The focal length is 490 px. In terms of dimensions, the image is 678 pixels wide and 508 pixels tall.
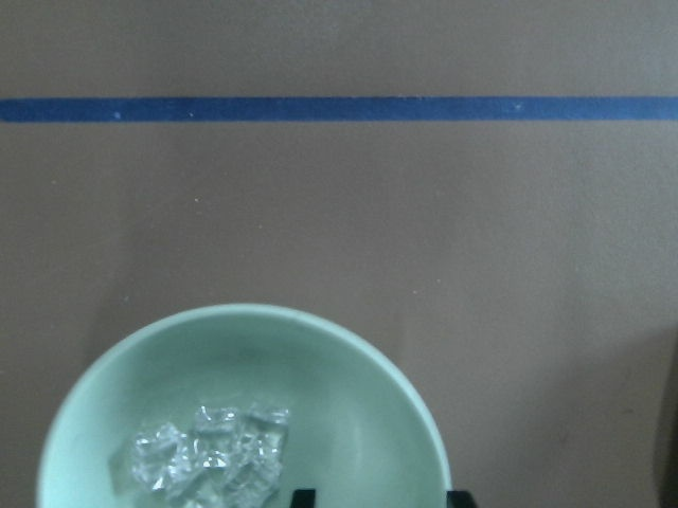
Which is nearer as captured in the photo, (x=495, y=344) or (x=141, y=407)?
(x=141, y=407)

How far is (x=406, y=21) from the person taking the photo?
20.5 cm

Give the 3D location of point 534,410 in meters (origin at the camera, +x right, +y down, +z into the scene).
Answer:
(0.089, 0.072, 0.223)

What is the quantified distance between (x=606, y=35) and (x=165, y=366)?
0.754 feet

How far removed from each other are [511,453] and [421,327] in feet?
0.240

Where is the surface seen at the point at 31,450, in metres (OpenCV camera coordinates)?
(-0.133, 0.085, 0.210)

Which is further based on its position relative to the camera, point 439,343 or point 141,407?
point 439,343

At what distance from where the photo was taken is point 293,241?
0.690 ft

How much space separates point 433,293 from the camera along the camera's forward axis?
21.6 centimetres

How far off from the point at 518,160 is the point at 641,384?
0.119 m

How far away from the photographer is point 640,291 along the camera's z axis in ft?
0.727

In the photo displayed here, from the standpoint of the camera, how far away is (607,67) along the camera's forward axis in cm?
21.1

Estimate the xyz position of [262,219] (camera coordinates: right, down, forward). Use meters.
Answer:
(-0.033, -0.014, 0.209)

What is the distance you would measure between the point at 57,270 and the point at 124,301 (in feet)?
0.099

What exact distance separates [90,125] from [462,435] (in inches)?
8.25

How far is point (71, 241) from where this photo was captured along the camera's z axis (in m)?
0.205

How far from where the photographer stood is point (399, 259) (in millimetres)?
214

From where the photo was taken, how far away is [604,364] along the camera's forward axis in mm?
224

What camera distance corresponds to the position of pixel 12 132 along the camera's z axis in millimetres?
200

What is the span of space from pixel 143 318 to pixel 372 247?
0.103 meters
